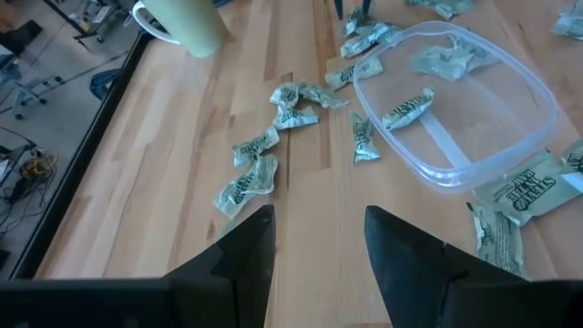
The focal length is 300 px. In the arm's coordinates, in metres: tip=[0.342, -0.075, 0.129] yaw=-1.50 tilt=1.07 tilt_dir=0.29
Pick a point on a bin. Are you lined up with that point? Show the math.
Bin: at (455, 109)
Where the gripper would land, going straight down: (373, 300)
Gap right in the picture ≈ 0.094 m
Gap up in the picture ≈ 0.138 m
Picture right, in the arm's axes = (cos(yaw), sin(yaw)) = (cos(-1.50), sin(-1.50)) = (0.071, -0.997)
Picture up, in the arm's axes = (-sin(yaw), cos(yaw)) = (0.997, 0.071)
Move = gap right * picture right + gap up * picture up = 0.094 * (0.071, -0.997) + 0.138 * (0.997, 0.071) = (0.144, -0.084) m
New position = tip + move = (0.342, -0.075) + (0.144, -0.084) = (0.486, -0.159) m
Distance to move = sqrt(0.144^2 + (-0.084)^2) = 0.167 m
Lined up (within 0.02 m)? 0.167 >= 0.02, so no
